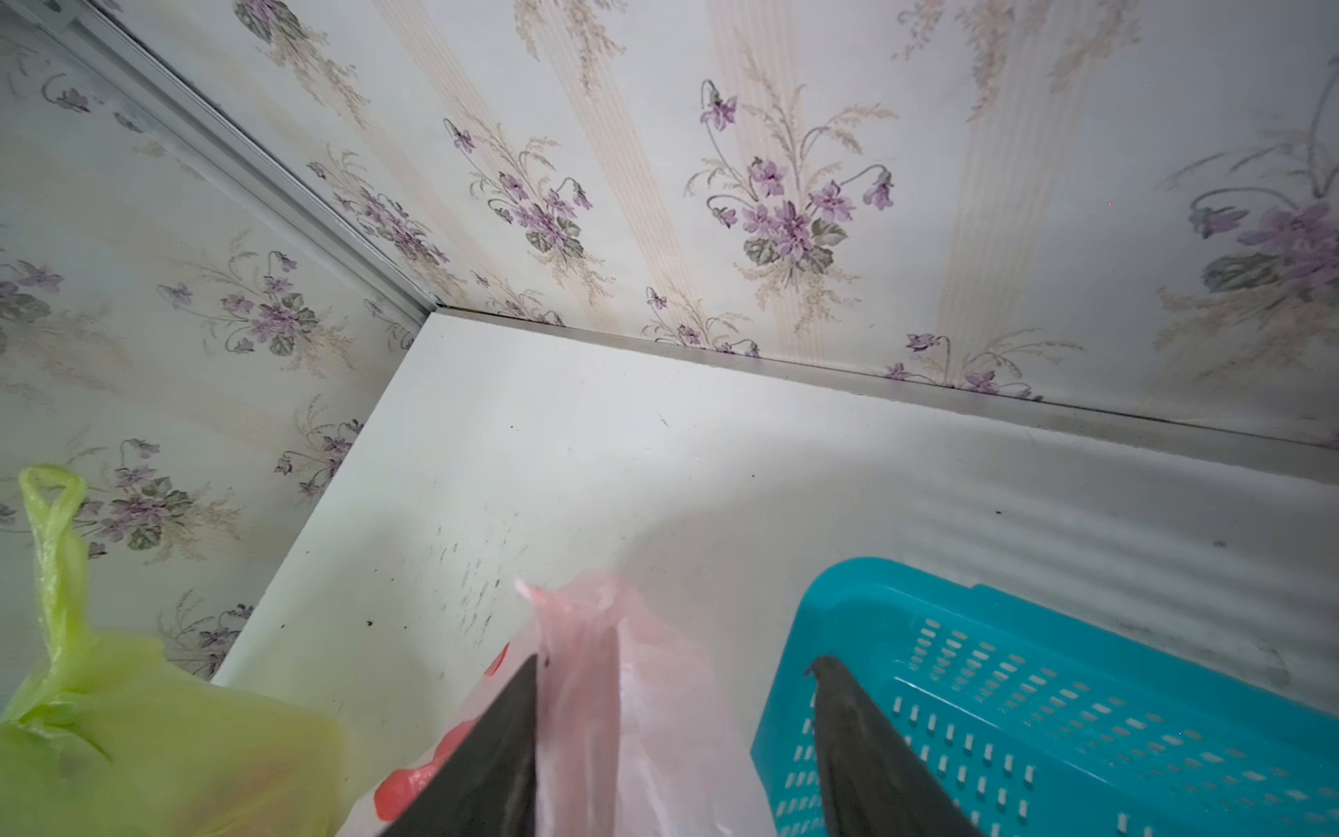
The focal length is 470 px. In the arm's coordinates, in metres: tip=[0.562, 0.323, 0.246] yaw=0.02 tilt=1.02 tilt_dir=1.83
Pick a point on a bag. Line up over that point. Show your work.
Bag: pixel (137, 751)
Spot straight below the gripper: (784, 693)
Gap right in the image ~ -0.387 m
Gap up in the image ~ -0.032 m
Image right, in the arm's axes = (cos(yaw), sin(yaw)) = (cos(0.02), sin(0.02)) = (1.000, 0.020)
Image up, in the arm's axes = (-sin(yaw), cos(yaw)) = (-0.020, 1.000)
Move = gap right * image right + gap up * image up = -0.387 * (1.000, 0.020) + (-0.032) * (-0.020, 1.000) = (-0.386, -0.040) m
Goal = tip + move = (0.562, 0.323) + (-0.386, -0.040) = (0.176, 0.283) m
Distance to move = sqrt((-0.386)**2 + (-0.040)**2) = 0.388 m
Already lined up (within 0.02 m)? 0.388 >= 0.02, so no
